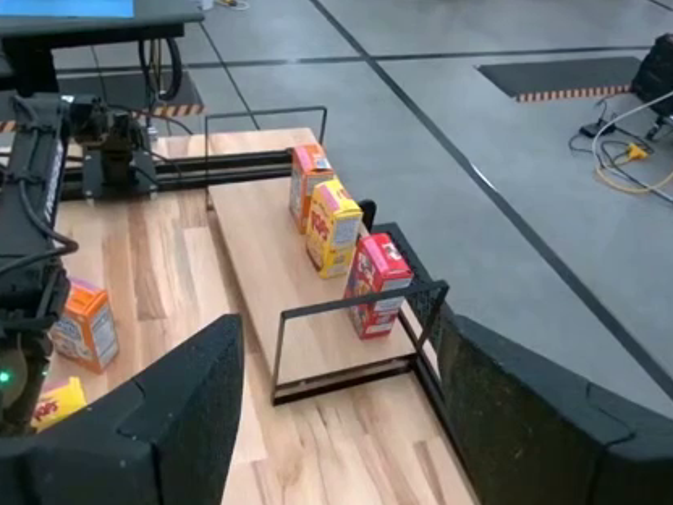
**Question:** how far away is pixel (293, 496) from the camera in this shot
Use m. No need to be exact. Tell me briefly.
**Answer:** The picture puts pixel (293, 496) at a depth of 0.6m.

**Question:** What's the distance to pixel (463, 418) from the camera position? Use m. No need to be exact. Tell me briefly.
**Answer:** The picture puts pixel (463, 418) at a depth of 0.1m.

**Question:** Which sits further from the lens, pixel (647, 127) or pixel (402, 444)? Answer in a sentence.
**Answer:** Of the two, pixel (402, 444) and pixel (647, 127), the farther is pixel (647, 127).

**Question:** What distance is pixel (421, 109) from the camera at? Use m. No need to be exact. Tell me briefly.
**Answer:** The range from the camera to pixel (421, 109) is 3.1m.

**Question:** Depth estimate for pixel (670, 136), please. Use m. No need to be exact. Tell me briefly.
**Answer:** The camera depth at pixel (670, 136) is 3.2m.

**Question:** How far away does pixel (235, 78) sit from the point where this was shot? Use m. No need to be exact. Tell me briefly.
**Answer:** The picture puts pixel (235, 78) at a depth of 3.1m.

